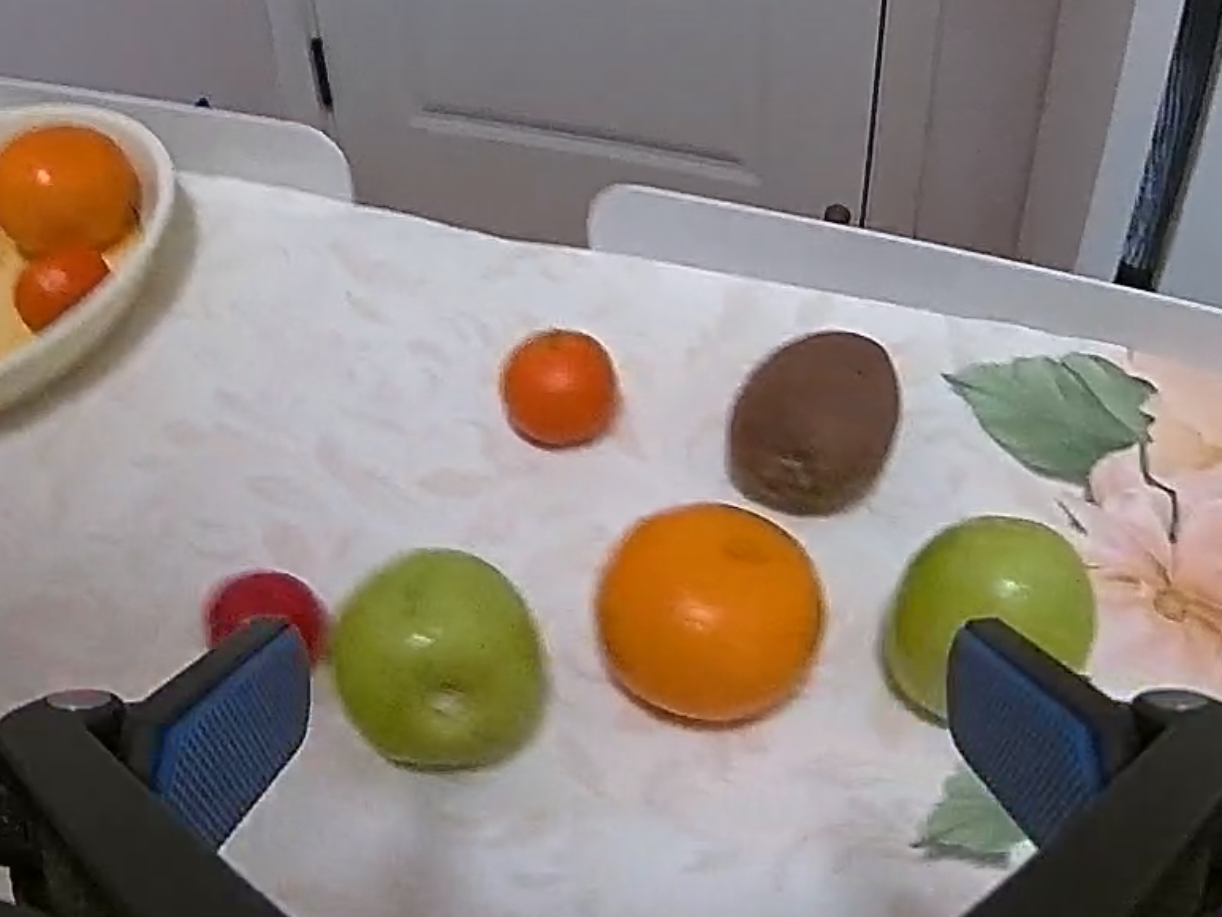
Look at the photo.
For a vector drawn from the orange at (705, 601) to the small red fruit at (266, 586) in image coordinates, does its horizontal component point right or left?

left

Suppose the orange at (705, 601) and the small red fruit at (266, 586) trade spots. Would the orange at (705, 601) then be the one farther right in the image?

no

